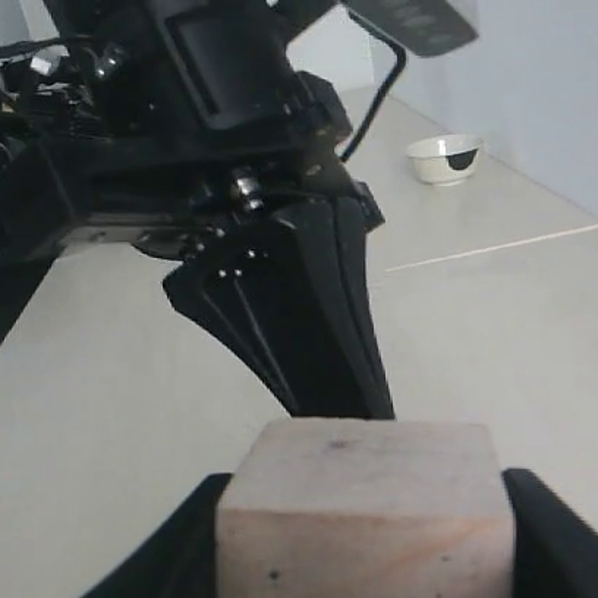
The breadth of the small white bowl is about 9.8 centimetres.
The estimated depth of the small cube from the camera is 8.9 centimetres.
